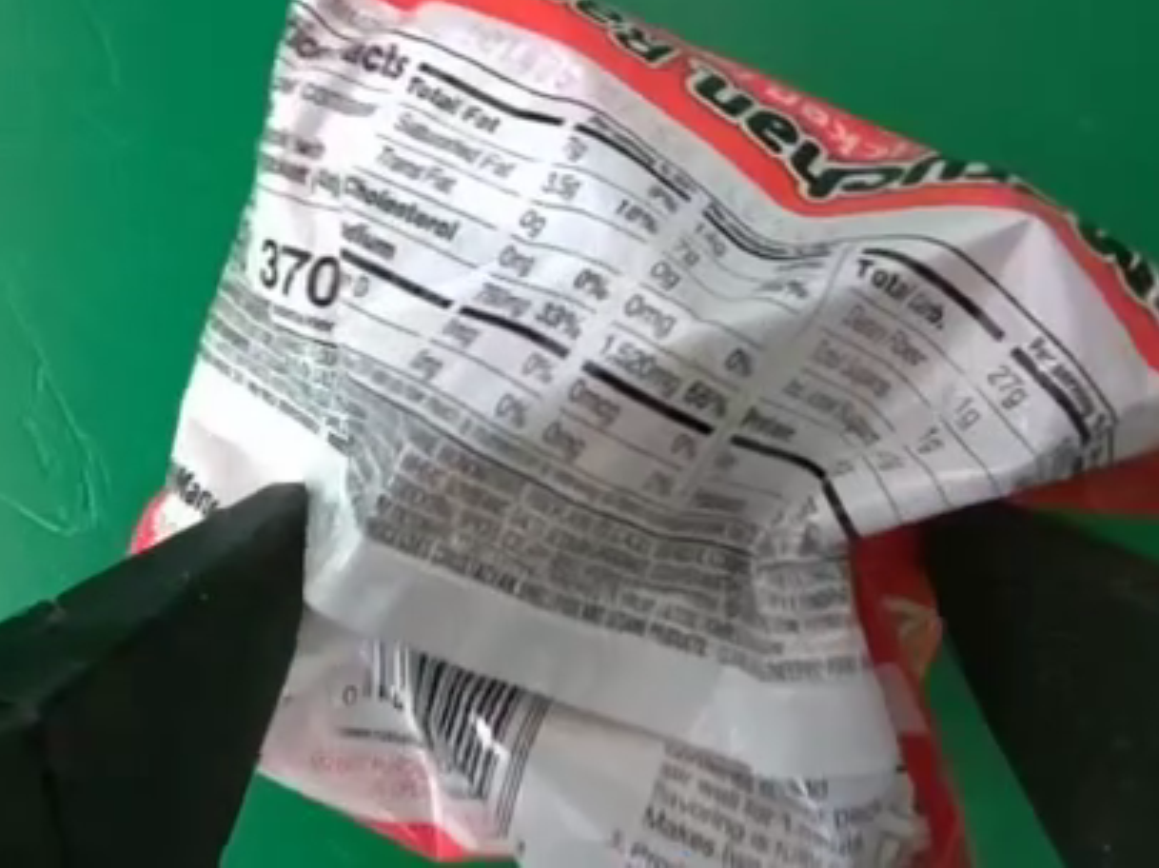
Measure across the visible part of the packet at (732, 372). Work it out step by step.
True span: about 6.7 cm
Edge pixels: (560, 714), (859, 120)
Span in the image = sqrt((859 - 560)^2 + (714 - 120)^2) = 665 px
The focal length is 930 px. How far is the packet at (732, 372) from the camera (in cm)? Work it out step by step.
Depth = focal length * true span / span in the image = 930 * 6.7 / 665 = 9.4 cm
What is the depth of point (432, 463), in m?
0.091
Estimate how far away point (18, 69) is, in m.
0.150
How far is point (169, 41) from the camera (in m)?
0.145
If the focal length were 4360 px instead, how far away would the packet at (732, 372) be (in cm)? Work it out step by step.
Depth = focal length * true span / span in the image = 4360 * 6.7 / 665 = 43.9 cm
